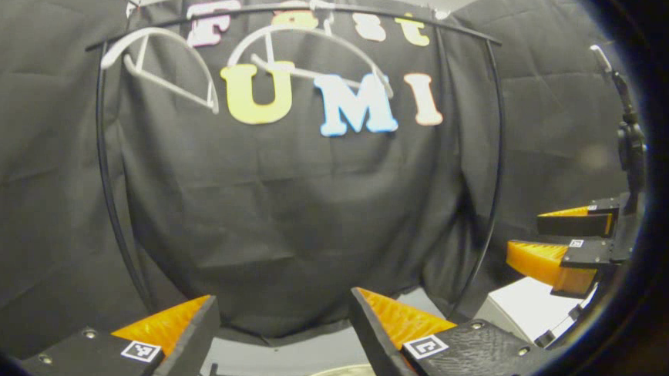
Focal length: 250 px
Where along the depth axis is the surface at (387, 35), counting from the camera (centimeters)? 102.6
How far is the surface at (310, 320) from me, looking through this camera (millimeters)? 1020
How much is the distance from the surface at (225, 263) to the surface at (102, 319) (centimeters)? 62.8
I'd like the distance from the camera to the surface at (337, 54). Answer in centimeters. 98.8
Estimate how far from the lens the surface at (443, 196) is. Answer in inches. 44.2
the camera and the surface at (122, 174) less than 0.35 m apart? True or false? False.
